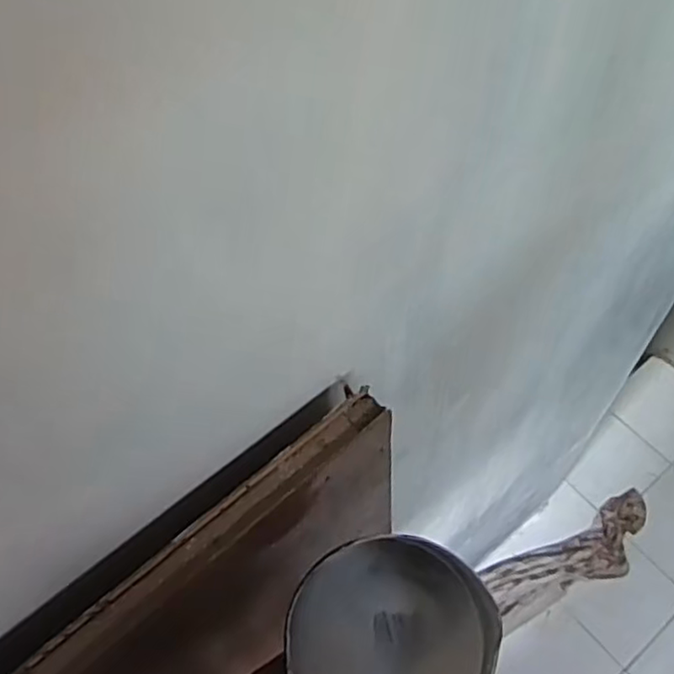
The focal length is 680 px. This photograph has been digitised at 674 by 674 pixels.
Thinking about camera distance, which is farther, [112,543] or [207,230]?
[112,543]

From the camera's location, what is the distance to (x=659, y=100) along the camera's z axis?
525 millimetres

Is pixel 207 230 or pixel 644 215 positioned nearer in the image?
pixel 207 230

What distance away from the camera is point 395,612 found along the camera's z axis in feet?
1.655

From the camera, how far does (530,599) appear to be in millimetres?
1943

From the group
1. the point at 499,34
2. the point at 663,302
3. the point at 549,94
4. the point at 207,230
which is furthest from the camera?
the point at 663,302

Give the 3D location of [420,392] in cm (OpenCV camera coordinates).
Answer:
(7.7, 5.2, 61.5)

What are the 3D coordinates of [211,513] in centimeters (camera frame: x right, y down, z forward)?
(-8.0, 11.4, 43.1)

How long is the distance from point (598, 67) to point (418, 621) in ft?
1.328

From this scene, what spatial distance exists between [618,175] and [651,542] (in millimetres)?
1761

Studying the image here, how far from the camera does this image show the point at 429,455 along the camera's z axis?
794 millimetres

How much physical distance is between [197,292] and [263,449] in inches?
7.67

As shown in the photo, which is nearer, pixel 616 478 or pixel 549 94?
pixel 549 94

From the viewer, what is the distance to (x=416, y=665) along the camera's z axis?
0.492 metres

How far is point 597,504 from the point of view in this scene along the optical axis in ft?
6.728

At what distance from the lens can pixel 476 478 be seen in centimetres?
107.5

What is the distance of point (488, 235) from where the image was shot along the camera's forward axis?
496 mm

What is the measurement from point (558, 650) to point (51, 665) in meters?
1.854

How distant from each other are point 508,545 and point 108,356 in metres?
1.944

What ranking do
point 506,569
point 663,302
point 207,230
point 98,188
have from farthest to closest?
point 506,569, point 663,302, point 207,230, point 98,188

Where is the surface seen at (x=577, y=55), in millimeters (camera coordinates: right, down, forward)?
(140, -163, 400)

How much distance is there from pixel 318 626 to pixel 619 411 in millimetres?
2043

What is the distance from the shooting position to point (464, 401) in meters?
0.734
